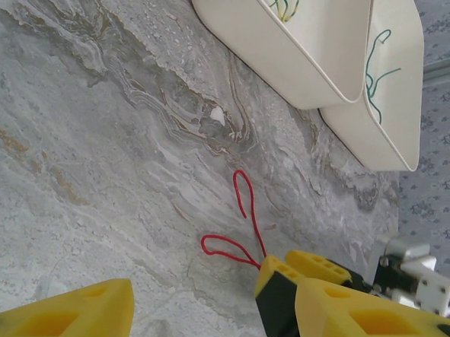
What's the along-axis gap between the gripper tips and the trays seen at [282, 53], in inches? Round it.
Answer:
10in.
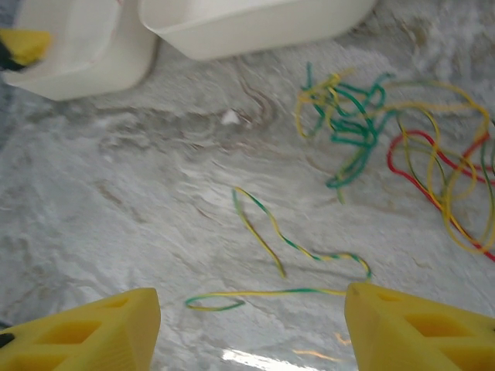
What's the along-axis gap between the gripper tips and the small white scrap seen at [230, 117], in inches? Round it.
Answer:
11in.
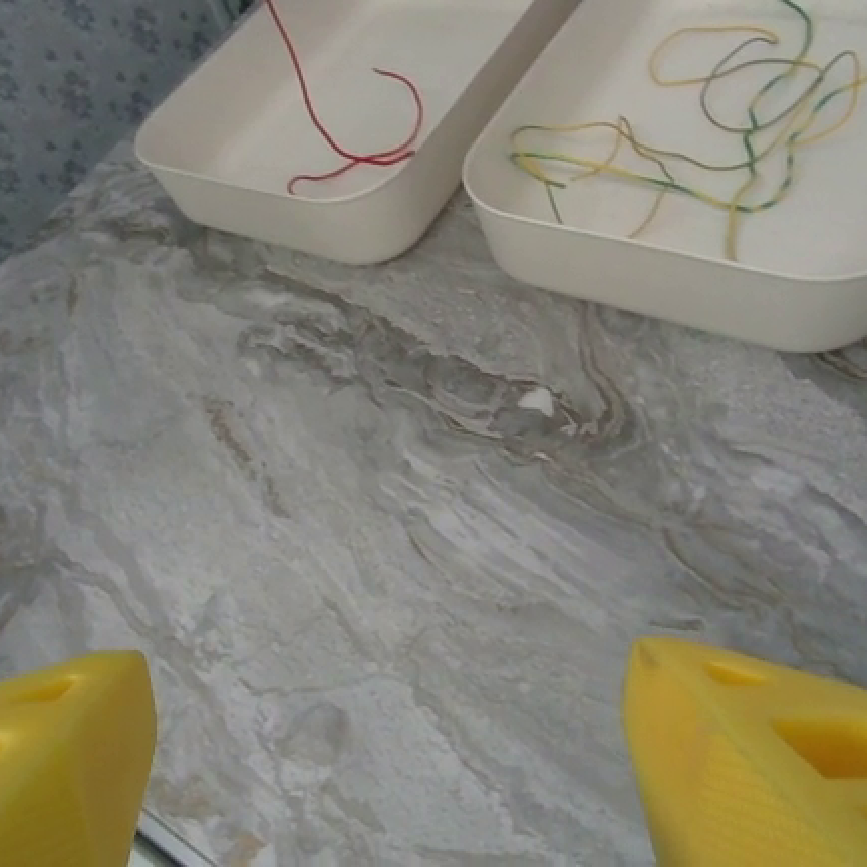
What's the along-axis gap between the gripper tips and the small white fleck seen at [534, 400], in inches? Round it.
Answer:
14in.
